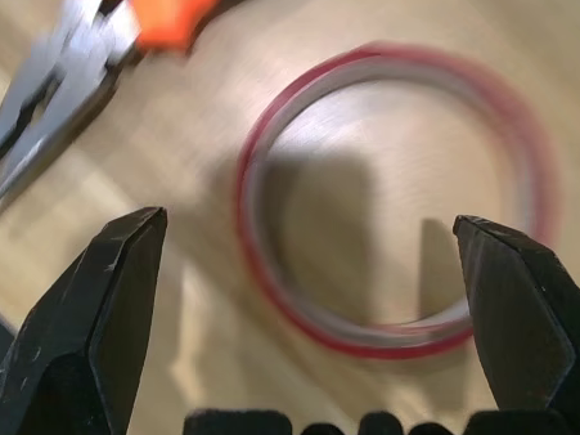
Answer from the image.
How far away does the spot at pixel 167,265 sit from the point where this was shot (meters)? around 0.151 meters
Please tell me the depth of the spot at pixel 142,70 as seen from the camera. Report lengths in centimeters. around 14.9 centimeters
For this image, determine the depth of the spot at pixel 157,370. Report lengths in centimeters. around 15.3 centimeters
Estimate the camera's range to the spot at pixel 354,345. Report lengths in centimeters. around 15.1 centimeters
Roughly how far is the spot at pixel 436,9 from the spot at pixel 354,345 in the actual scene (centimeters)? around 10.1 centimeters
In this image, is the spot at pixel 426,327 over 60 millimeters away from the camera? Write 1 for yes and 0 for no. 1
